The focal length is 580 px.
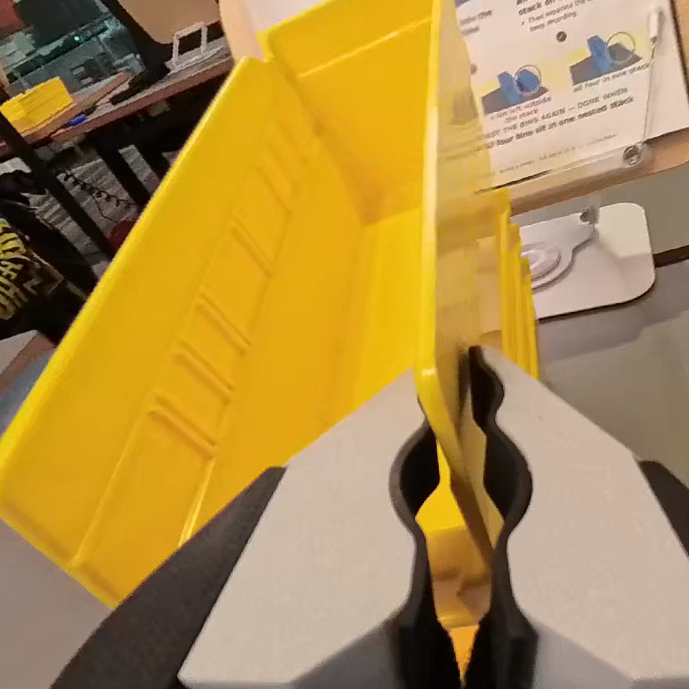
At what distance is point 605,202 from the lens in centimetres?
59.6

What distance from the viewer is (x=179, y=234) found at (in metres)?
0.22

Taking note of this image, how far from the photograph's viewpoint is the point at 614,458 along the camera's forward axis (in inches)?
3.42

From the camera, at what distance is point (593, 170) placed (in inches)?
15.12

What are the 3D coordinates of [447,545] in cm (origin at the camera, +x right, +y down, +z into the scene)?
(2.8, 5.1, 13.7)

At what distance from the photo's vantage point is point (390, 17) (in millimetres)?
305

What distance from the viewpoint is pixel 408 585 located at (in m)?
0.07

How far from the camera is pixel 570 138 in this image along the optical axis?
0.40m

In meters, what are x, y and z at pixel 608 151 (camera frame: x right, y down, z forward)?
(0.188, -0.131, 0.386)

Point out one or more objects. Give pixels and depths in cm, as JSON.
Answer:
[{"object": "top yellow bin", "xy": [256, 290], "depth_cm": 24.9}]

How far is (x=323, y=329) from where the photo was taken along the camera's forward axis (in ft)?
0.92
